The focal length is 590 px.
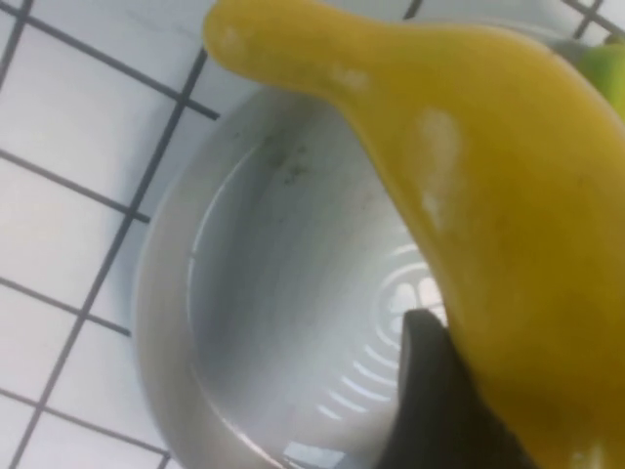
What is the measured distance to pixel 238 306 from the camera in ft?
0.657

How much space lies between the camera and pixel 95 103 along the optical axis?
0.177 meters

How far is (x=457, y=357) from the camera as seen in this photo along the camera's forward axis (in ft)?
0.313

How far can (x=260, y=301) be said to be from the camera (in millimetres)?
200

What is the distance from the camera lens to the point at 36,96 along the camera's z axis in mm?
175

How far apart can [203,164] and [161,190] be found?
1.8 centimetres

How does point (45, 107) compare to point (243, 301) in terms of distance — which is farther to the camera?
point (243, 301)

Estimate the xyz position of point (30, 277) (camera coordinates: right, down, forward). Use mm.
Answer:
(-90, 10, 192)

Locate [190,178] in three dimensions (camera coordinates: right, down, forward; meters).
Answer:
(-0.036, -0.021, 0.179)

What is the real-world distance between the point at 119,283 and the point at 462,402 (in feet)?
0.463

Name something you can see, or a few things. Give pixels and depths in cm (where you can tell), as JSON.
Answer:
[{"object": "held banana", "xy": [488, 176]}, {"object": "plate", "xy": [284, 294], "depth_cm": 20.1}]

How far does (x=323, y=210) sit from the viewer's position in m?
0.193

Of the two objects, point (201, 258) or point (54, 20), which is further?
point (201, 258)

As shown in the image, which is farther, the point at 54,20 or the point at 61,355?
the point at 61,355

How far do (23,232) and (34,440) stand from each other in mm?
77

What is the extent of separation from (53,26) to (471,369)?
0.149 meters

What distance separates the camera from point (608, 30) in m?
0.181

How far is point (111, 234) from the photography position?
19.0 cm
